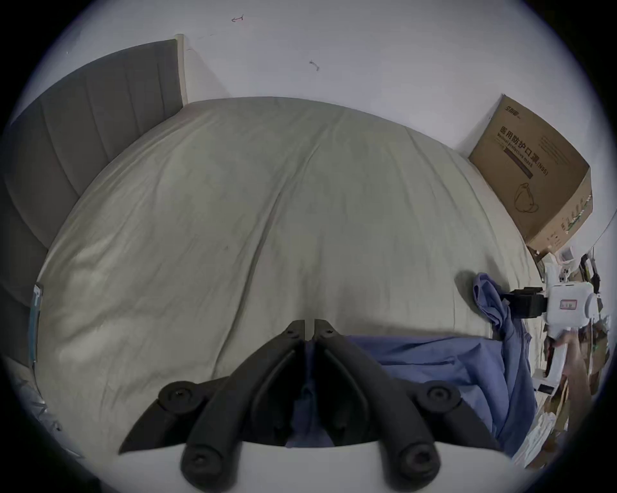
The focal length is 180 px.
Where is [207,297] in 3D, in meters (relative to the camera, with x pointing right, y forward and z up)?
(-0.100, 0.158, -0.049)

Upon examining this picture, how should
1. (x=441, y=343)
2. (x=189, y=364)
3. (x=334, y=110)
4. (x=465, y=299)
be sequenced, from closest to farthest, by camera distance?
(x=189, y=364)
(x=441, y=343)
(x=465, y=299)
(x=334, y=110)

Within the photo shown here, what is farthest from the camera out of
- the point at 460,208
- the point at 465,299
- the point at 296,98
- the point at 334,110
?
the point at 296,98

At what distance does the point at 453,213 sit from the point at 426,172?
143mm

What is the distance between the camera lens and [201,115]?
43.2 centimetres

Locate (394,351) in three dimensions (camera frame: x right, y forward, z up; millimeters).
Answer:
(85, 151, -105)

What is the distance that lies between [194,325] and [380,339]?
180 mm

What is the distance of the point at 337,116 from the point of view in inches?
19.73

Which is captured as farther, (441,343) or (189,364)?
(441,343)

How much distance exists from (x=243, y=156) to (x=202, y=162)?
77mm

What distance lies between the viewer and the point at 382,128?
1.703 ft

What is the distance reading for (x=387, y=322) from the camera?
171 millimetres

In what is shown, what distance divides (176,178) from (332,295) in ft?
1.00

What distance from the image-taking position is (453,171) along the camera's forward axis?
454 mm

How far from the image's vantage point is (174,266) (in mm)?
168

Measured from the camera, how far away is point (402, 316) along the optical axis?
0.578 ft

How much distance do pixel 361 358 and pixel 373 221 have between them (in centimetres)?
21.0

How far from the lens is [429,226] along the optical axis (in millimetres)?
266

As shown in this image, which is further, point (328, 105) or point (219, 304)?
point (328, 105)

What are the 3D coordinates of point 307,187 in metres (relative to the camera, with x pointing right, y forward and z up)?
(-0.003, 0.264, 0.089)

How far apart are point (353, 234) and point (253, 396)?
20.8cm

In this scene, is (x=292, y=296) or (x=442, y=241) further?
(x=442, y=241)

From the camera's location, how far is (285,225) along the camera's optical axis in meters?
0.22
